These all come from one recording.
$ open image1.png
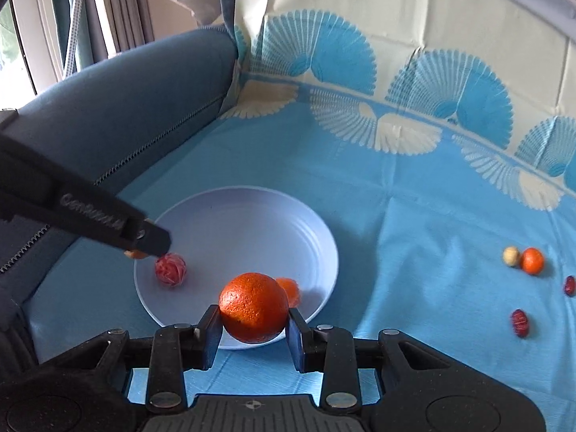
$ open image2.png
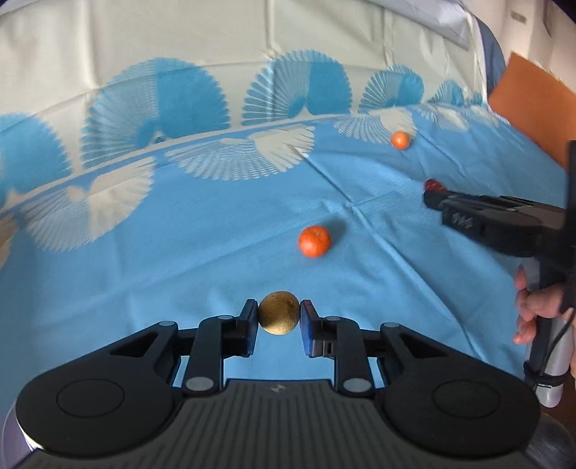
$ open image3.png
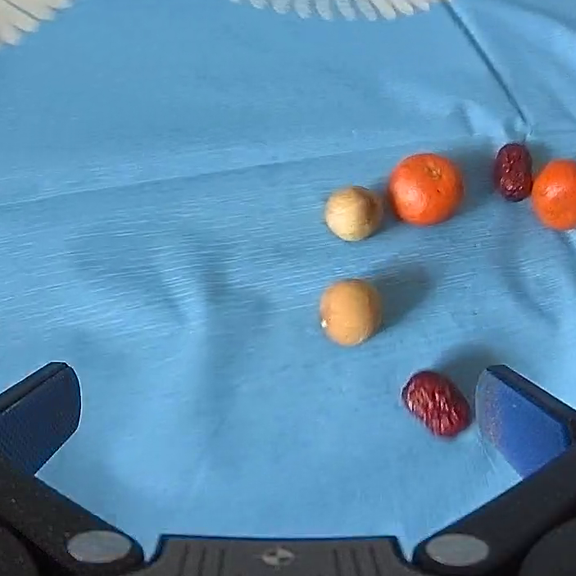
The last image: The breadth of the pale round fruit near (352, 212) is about 2.8 cm.
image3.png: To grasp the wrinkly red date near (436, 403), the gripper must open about 2.1 cm.
